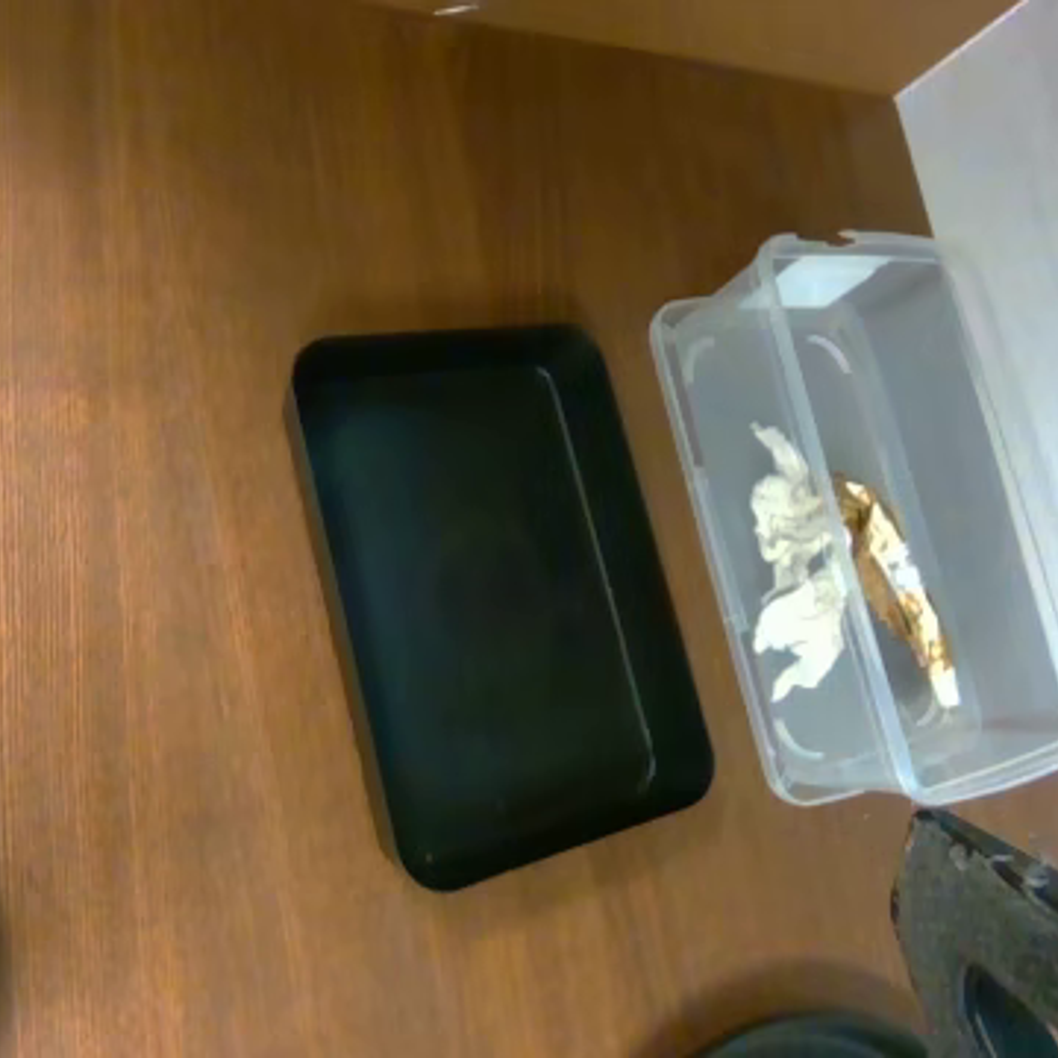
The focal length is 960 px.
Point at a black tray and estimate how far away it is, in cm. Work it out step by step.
Pixel: (509, 642)
Opposite edges: (424, 337), (563, 847)
Span in the image = √((563 - 424)² + (847 - 337)²) = 529 px
True span ≈ 28.3 cm
Distance = focal length × true span / span in the image = 960 × 28.3 / 529 = 51.4 cm
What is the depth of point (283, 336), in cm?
51.0
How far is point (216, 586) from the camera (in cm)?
46.4
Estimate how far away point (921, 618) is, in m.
0.609
